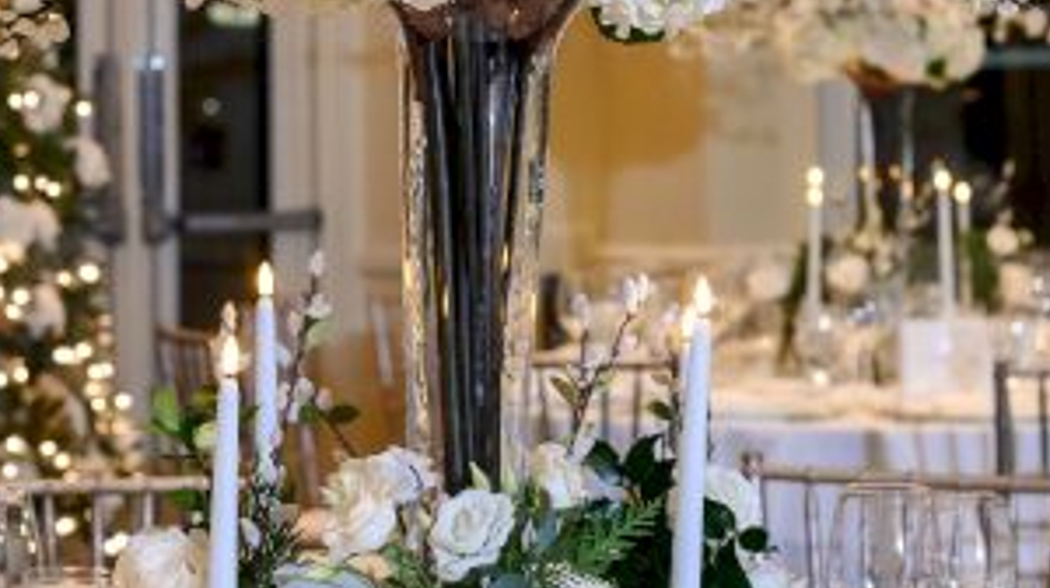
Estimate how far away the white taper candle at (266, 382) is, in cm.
186.7
